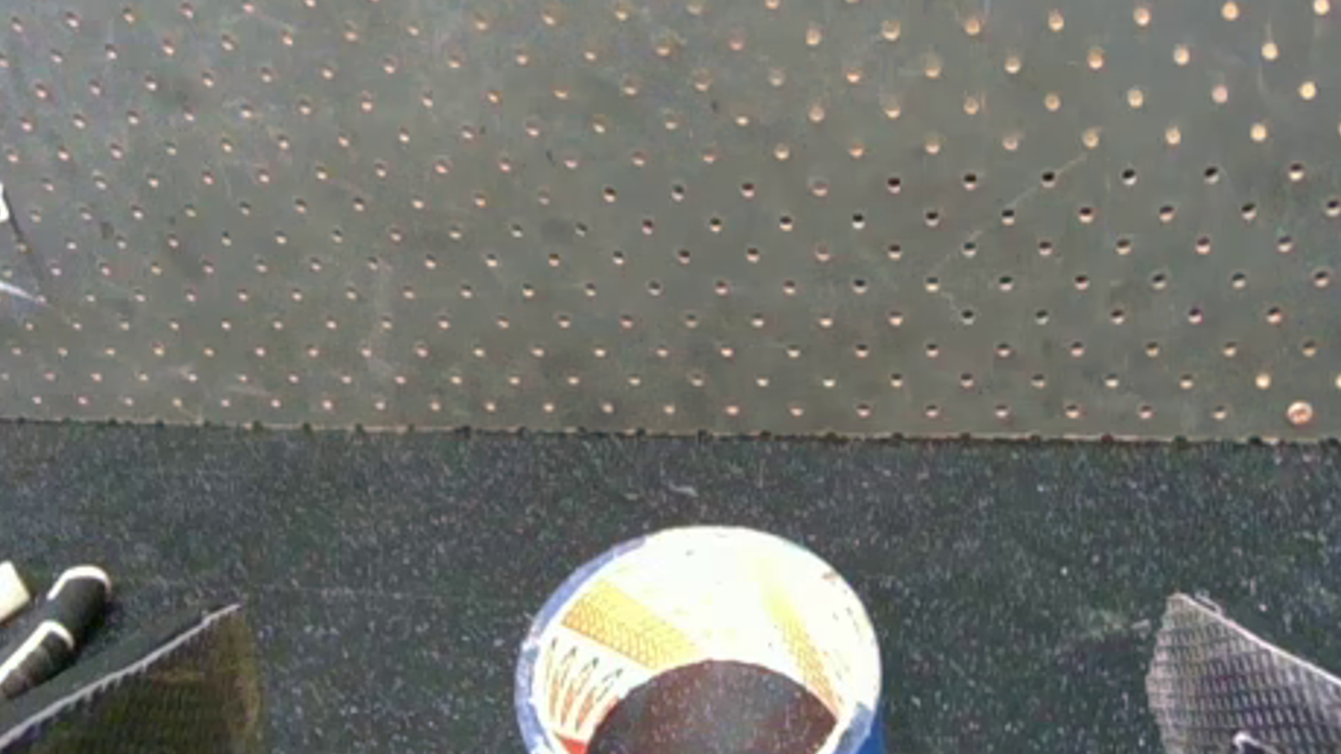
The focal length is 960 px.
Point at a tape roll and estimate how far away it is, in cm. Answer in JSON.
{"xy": [696, 603], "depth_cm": 27.5}
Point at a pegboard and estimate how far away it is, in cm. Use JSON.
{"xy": [1067, 118], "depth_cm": 30.8}
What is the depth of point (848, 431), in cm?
37.6
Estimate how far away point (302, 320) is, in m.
0.404
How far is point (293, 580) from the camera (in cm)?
34.3
